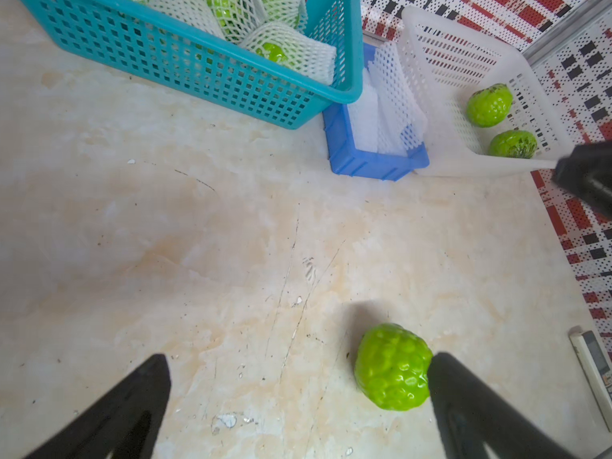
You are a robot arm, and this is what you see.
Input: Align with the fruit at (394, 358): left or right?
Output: right
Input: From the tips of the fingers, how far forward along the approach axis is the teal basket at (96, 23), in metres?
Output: approx. 0.227 metres
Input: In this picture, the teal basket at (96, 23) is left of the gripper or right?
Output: left
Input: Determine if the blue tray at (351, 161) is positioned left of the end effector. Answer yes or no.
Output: no
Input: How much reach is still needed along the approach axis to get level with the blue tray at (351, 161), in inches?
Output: approx. 10.8 inches
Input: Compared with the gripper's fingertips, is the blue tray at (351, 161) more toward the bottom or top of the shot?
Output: top
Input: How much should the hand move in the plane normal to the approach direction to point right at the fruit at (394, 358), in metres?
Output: right: 0.088 metres; down: 0.133 metres
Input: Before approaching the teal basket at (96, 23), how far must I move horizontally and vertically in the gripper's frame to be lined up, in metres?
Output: left: 0.182 metres; up: 0.123 metres
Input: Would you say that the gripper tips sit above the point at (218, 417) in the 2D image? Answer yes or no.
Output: yes
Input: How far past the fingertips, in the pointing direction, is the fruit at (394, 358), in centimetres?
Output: approx. 10.4 centimetres
